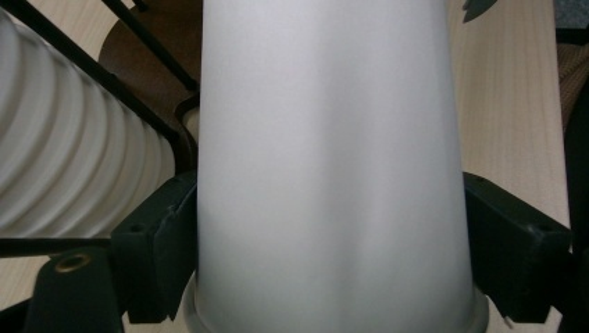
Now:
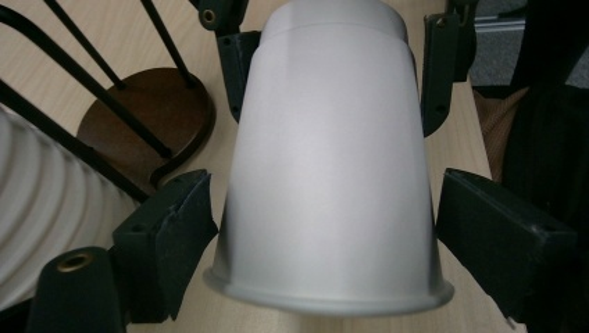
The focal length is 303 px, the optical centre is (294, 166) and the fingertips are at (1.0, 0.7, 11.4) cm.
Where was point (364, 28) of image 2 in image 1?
out of view
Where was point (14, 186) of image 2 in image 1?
[29, 108]
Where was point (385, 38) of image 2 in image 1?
out of view
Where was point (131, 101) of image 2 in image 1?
[154, 25]
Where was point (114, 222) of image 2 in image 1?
[137, 158]
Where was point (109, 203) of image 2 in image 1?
[132, 134]
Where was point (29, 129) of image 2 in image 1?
[42, 45]
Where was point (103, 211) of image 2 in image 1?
[126, 143]
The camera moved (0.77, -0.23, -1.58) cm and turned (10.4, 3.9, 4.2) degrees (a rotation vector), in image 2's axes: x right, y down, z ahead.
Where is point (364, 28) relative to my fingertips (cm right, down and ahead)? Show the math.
Match in image 1: out of view, so can't triangulate
Depth ≈ 9.4 cm
Right of the camera = (x - centre x) * depth / focal length = (364 - 294) * 9.4 / 303 = 2.2 cm
Down from the camera = (y - centre y) * depth / focal length = (28 - 166) * 9.4 / 303 = -4.3 cm
From the fingertips = (right, down, depth) - fingertips = (2.2, -4.3, 9.4) - (1.0, 0.7, 11.4) = (1.2, -5.0, -2.0) cm
Between the fingers? no
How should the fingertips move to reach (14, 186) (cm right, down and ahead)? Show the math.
Match in image 1: (29, 108)
Lens distortion: small
Corrected for the turn = (29, 108) rotated by (-10.4, -3.9, -4.2) degrees = (-8, 183)
Parallax in x = -8 - 14 = -22 px
Pixels from centre = -8 - 294 = -302 px
Depth = (focal length * move right - pixels from centre * move ahead) / parallax = (303 * 0.77 - (-302) * (-1.58)) / (-22) = (233.31 - 477.16) / (-22) = -243.85 / (-22) = 11.1 cm
Right of the camera = (x - centre x) * depth / focal length = (14 - 294) * 11.1 / 303 = -10.3 cm
Down from the camera = (y - centre y) * depth / focal length = (186 - 166) * 11.1 / 303 = 0.7 cm
From the fingertips = (right, down, depth) - fingertips = (-10.3, 0.7, 11.1) - (1.0, 0.7, 11.4) = (-11.3, 0.0, -0.3) cm
Between the fingers? no
